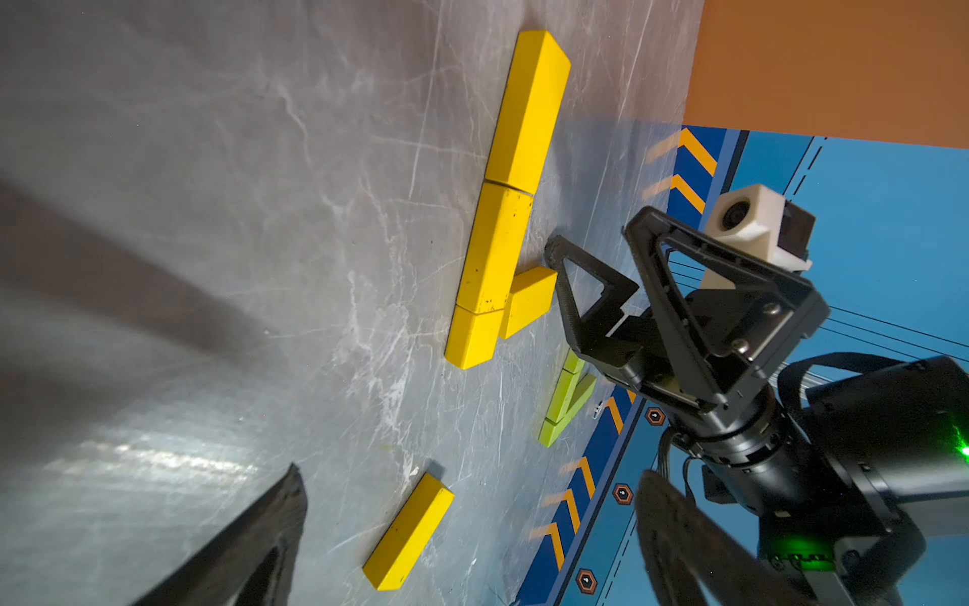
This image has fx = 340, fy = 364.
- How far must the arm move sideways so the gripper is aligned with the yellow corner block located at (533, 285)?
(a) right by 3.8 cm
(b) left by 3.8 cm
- a
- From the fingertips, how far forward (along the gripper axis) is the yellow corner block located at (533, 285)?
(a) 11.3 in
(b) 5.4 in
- b
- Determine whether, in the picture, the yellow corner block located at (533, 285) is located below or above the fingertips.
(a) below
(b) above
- b
